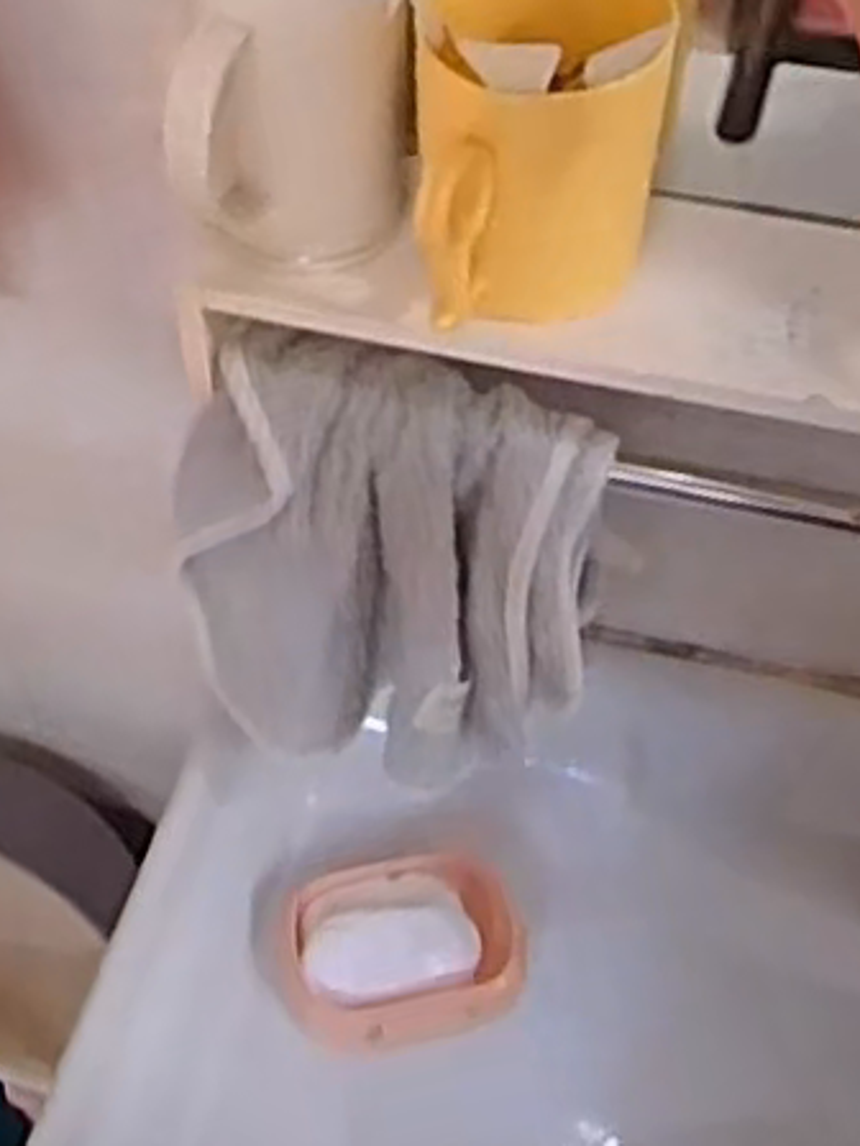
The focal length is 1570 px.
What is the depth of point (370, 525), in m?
0.663
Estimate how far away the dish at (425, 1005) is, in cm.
81.5
